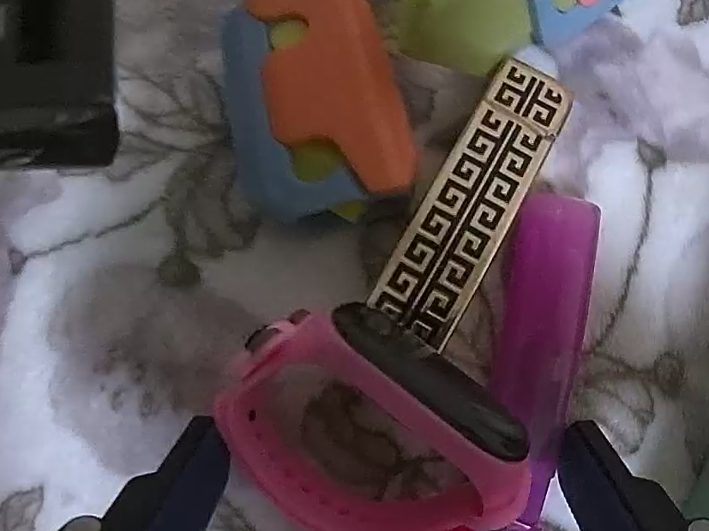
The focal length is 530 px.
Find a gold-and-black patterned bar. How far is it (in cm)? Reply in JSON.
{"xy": [477, 201], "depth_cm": 11.6}
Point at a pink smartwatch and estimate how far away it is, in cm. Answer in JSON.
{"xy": [379, 449], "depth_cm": 12.3}
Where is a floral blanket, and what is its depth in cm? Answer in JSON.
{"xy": [54, 329], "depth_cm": 13.2}
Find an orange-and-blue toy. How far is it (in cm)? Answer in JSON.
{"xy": [318, 98], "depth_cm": 11.6}
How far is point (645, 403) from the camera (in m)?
0.121
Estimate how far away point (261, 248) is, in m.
0.132
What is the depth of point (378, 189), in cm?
11.2
